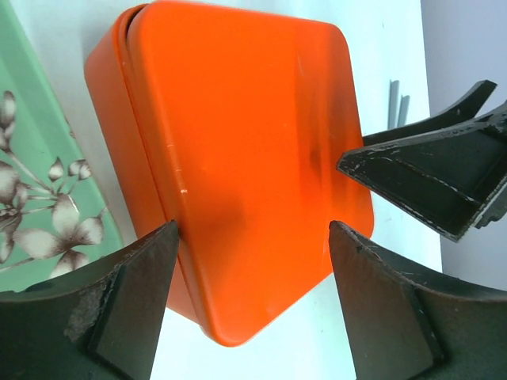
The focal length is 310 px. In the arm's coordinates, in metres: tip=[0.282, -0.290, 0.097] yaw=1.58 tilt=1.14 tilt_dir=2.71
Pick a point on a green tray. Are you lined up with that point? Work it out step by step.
Green tray: at (57, 223)
Spot straight below the gripper: (224, 228)
Offset right in the picture ≈ -0.066 m
Offset up in the picture ≈ 0.004 m
Picture right, in the arm's axes = (cos(yaw), sin(yaw)) = (cos(1.58), sin(1.58)) = (-0.009, 1.000)
Picture up, in the arm's axes = (-sin(yaw), cos(yaw)) = (-1.000, -0.009)
Move = offset right × picture right + offset up × picture up = -0.066 × (-0.009, 1.000) + 0.004 × (-1.000, -0.009) = (-0.003, -0.066) m
Target = tip + move = (0.282, -0.290) + (-0.003, -0.066) = (0.279, -0.356) m
Distance to move = √((-0.003)² + (-0.066)²) = 0.066 m
Lined up (within 0.02 m)? 0.066 ≥ 0.02, so no
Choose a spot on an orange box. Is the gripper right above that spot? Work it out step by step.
Orange box: at (226, 106)
Spot straight below the gripper: (224, 228)
Offset right in the picture ≈ -0.002 m
Offset up in the picture ≈ 0.065 m
Picture right, in the arm's axes = (cos(yaw), sin(yaw)) = (cos(1.58), sin(1.58)) = (-0.009, 1.000)
Picture up, in the arm's axes = (-sin(yaw), cos(yaw)) = (-1.000, -0.009)
Move = offset right × picture right + offset up × picture up = -0.002 × (-0.009, 1.000) + 0.065 × (-1.000, -0.009) = (-0.065, -0.003) m
Target = tip + move = (0.282, -0.290) + (-0.065, -0.003) = (0.217, -0.293) m
Distance to move = √((-0.065)² + (-0.003)²) = 0.065 m
Lined up (within 0.02 m)? 0.065 ≥ 0.02, so no
